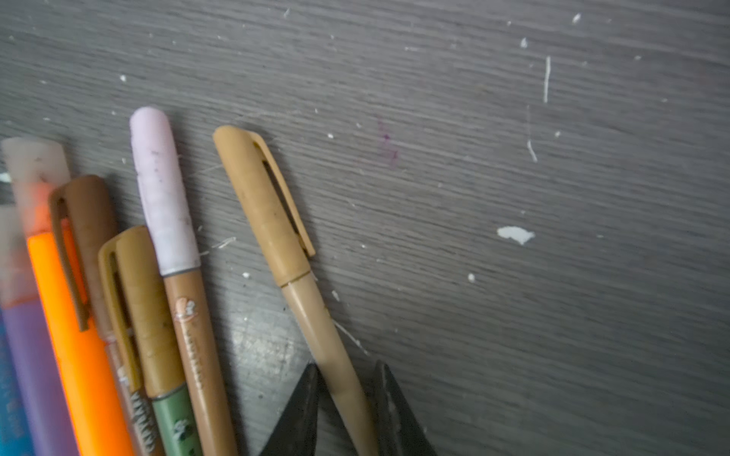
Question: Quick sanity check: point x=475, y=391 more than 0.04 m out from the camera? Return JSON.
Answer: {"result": true}

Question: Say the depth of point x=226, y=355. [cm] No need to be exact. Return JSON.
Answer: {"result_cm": 10}

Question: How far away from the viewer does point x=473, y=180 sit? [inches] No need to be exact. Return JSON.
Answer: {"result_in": 4}

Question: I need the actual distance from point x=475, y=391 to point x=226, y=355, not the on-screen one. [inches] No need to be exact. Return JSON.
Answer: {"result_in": 4}

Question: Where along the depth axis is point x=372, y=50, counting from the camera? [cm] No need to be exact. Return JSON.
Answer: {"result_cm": 10}

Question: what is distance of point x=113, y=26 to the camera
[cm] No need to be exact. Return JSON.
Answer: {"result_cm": 11}

